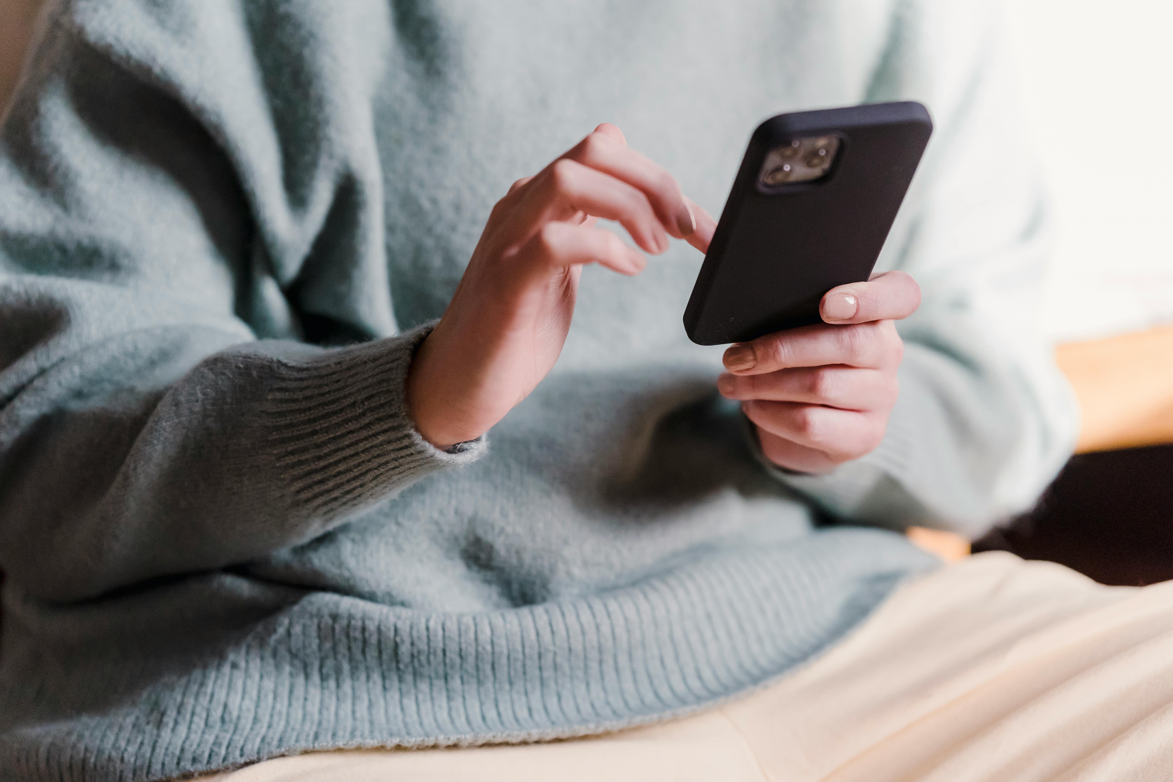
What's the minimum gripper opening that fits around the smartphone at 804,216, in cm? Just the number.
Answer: 8.0
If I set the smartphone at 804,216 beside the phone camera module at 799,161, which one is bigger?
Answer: smartphone
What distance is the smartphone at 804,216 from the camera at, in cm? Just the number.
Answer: 51.3
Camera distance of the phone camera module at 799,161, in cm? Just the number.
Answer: 48.5
